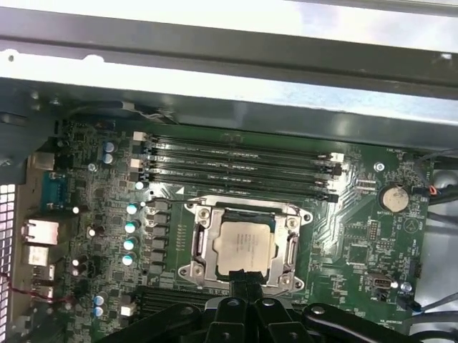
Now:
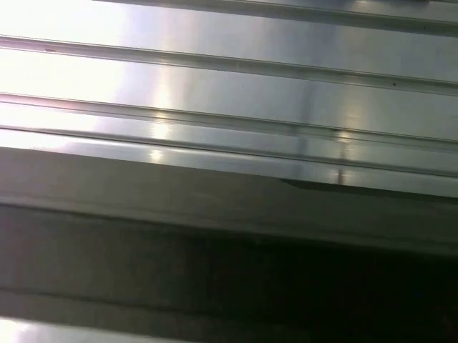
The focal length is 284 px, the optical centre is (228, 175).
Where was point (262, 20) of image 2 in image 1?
out of view
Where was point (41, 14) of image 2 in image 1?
out of view
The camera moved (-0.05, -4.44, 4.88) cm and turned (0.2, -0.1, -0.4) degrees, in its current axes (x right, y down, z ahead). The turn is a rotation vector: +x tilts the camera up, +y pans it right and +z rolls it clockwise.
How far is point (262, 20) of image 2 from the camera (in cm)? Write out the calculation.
In image 1: out of view, so can't triangulate
Depth by eye ≈ 19.5 cm
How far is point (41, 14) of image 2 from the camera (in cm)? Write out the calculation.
In image 1: out of view, so can't triangulate
Depth by eye ≈ 19.4 cm
